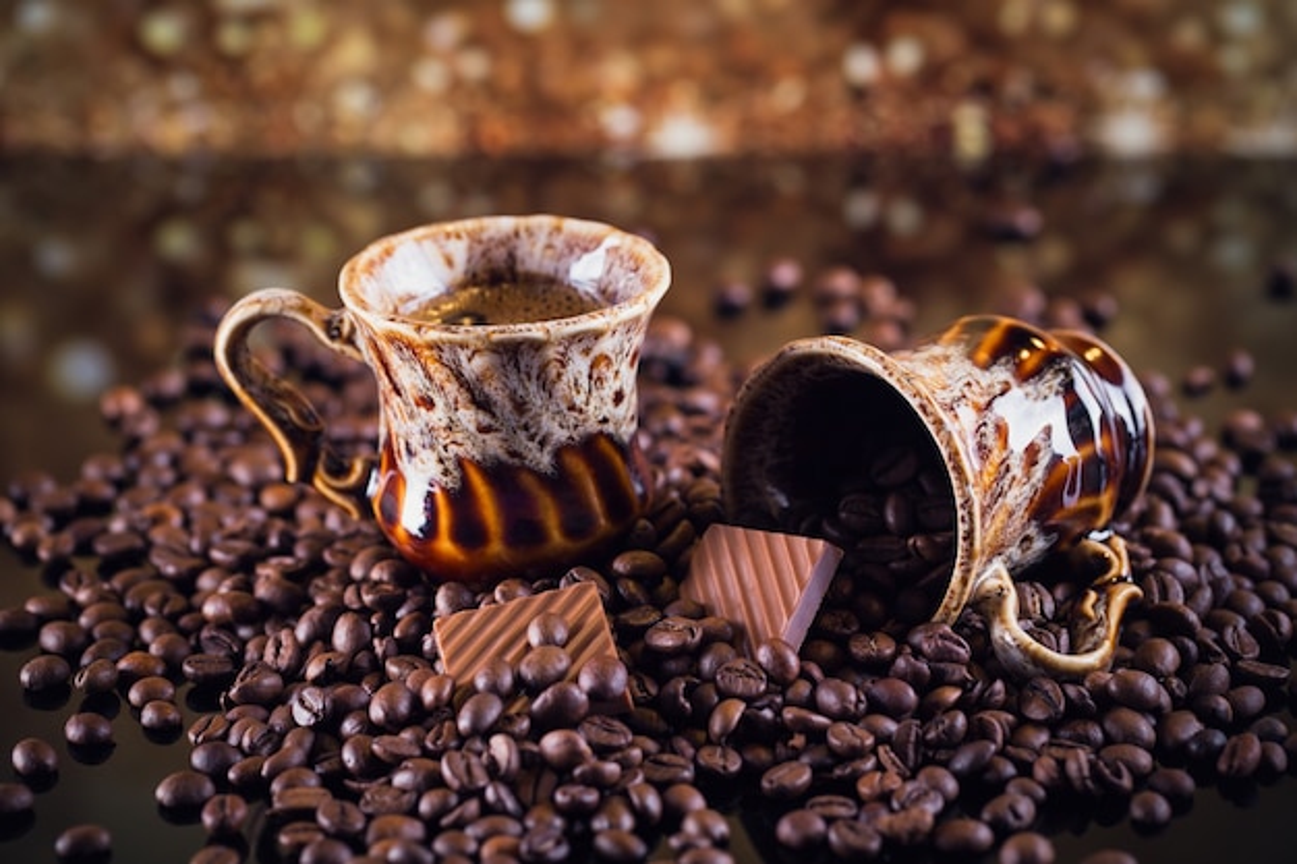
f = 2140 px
What's the distance to the ceramic coffee cup at (477,390) from the camera position? Tell me briefly.
472 millimetres.
The chocolate piece at (512,635): less than 1200 millimetres from camera? Write 1 for yes and 0 for no.
1
Depth estimate for the cup rim at (500,226), please. Tell me briefly.
About 516 millimetres.
